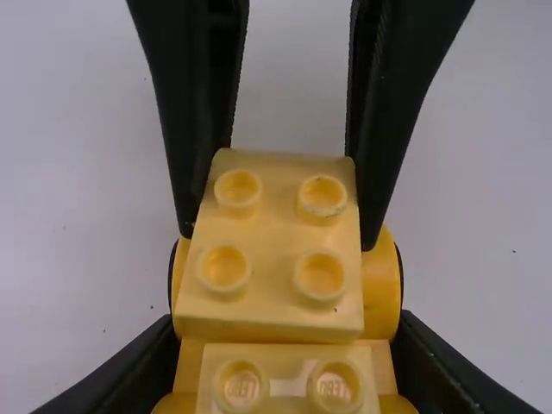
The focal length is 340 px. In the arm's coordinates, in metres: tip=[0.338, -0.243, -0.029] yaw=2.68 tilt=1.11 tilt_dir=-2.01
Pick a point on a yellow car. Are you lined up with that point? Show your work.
Yellow car: pixel (379, 289)
Where the gripper would land if lowered straight down: (285, 332)
Error right in the picture ≈ 0.023 m
Error up in the picture ≈ 0.003 m
Picture right, in the arm's axes = (cos(yaw), sin(yaw)) = (cos(2.68), sin(2.68)) = (-0.895, 0.445)
Picture up, in the arm's axes = (-sin(yaw), cos(yaw)) = (-0.445, -0.895)
Move = error right × picture right + error up × picture up = 0.023 × (-0.895, 0.445) + 0.003 × (-0.445, -0.895) = (-0.022, 0.008) m
New position = tip + move = (0.338, -0.243) + (-0.022, 0.008) = (0.316, -0.235) m
Distance to move = √((-0.022)² + 0.008²) = 0.023 m
Lined up (within 0.02 m)? 0.023 ≥ 0.02, so no
